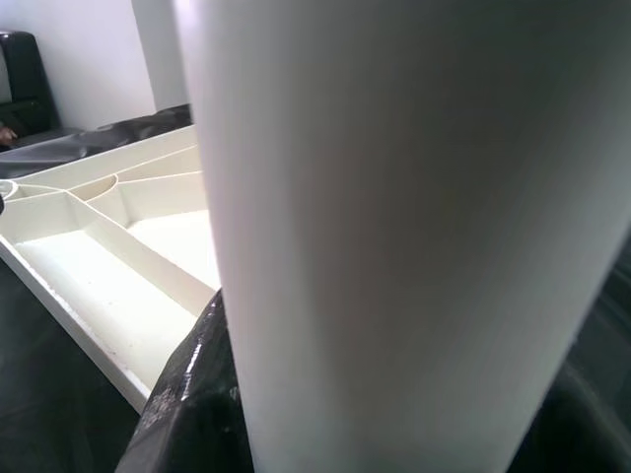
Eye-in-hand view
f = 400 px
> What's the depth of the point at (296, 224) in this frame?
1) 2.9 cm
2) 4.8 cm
2) 4.8 cm
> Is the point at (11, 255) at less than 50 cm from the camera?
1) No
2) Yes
2) Yes
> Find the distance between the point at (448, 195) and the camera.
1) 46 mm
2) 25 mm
1) 46 mm
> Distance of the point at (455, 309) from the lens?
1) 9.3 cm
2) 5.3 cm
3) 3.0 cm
2) 5.3 cm
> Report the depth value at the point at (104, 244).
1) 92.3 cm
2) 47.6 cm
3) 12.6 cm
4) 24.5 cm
4) 24.5 cm
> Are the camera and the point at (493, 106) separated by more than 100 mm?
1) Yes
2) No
2) No
